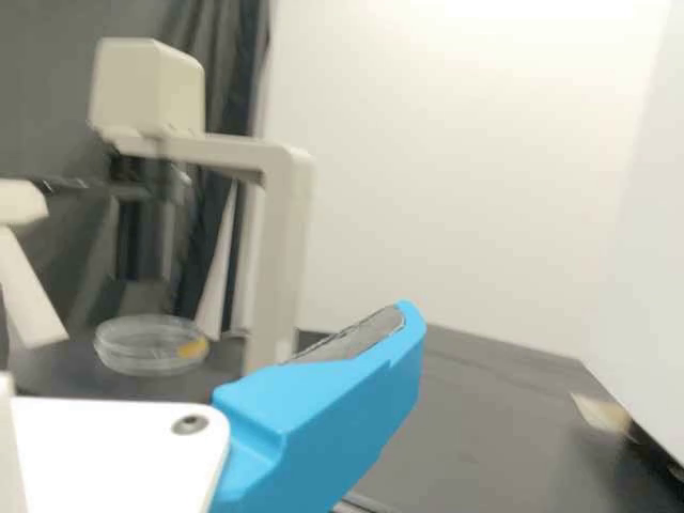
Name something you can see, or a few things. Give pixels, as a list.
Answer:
- dish [151,346]

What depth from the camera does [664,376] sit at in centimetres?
34.1

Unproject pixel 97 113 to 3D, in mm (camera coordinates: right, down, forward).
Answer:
(-174, -101, 345)

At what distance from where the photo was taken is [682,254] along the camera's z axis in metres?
0.345

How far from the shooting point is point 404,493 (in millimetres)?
304

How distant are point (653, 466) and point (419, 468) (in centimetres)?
19.4

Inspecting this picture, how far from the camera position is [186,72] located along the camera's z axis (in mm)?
351

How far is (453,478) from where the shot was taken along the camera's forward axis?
1.077ft

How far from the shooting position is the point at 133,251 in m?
0.384

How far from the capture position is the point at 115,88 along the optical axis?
337 millimetres

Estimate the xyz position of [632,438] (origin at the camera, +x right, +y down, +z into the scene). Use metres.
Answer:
(0.256, 0.161, 0.426)

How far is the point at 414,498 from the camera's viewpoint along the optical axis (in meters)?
0.300
